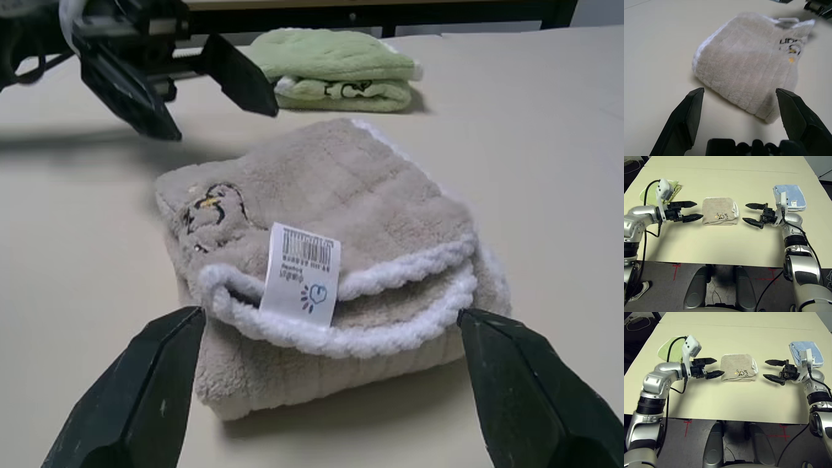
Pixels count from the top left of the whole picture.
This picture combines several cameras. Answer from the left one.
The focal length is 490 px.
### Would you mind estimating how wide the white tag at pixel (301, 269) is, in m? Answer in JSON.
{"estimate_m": 0.024}

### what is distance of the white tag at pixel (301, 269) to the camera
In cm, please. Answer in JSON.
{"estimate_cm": 15.9}

